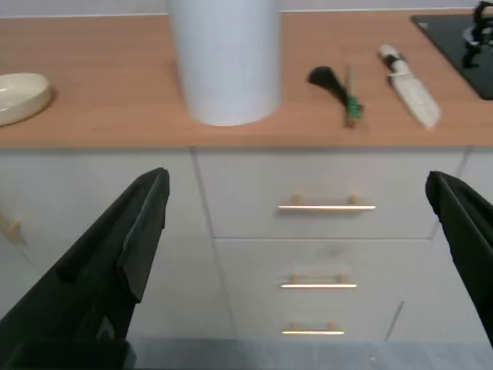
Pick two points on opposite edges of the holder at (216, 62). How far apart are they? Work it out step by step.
Real size ≈ 13.0 cm
Opposite edges: (179, 63), (280, 61)
Apparent size = √((280 - 179)² + (63 - 61)²) = 101 px
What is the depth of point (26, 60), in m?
0.66
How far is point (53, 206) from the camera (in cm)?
58.4
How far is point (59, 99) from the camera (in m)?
0.54
